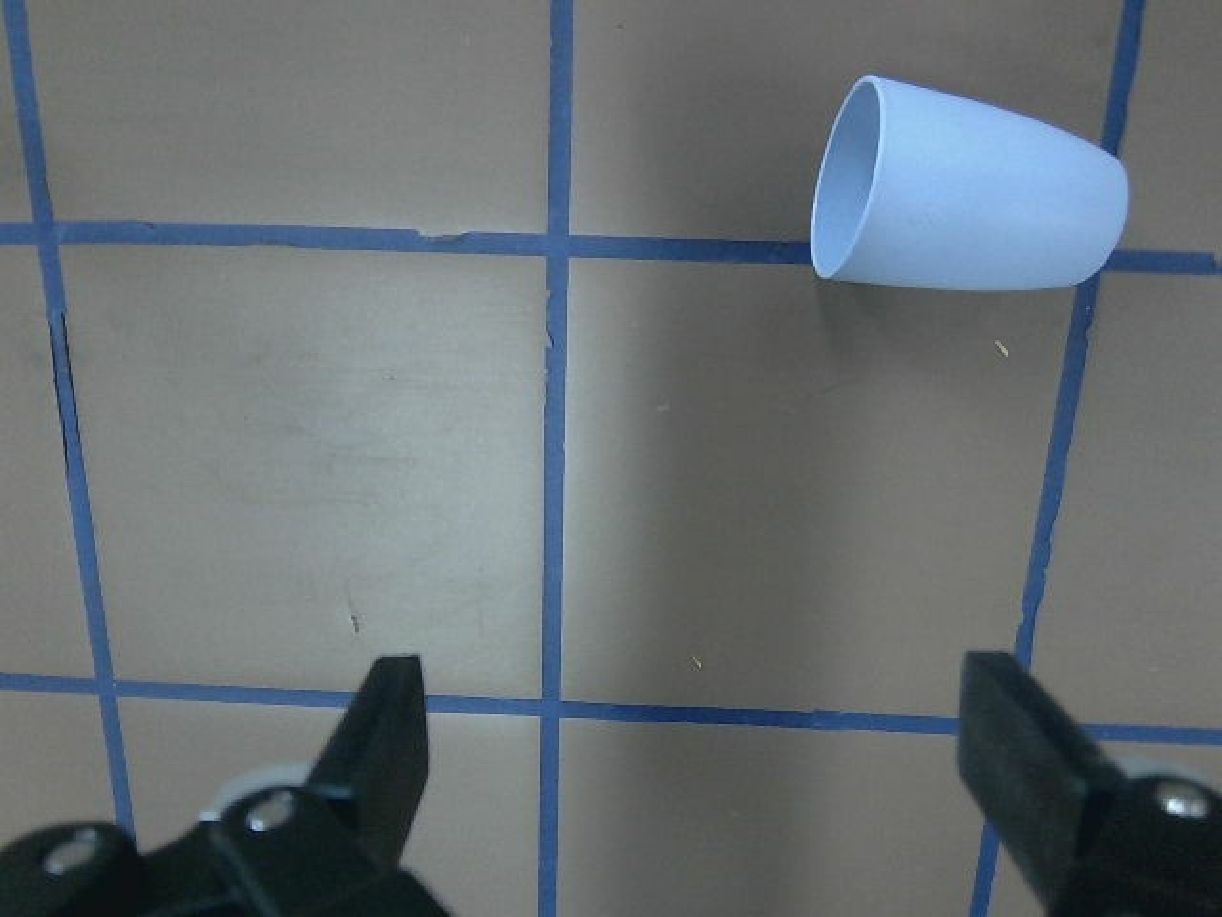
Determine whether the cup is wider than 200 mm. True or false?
false
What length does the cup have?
118 mm
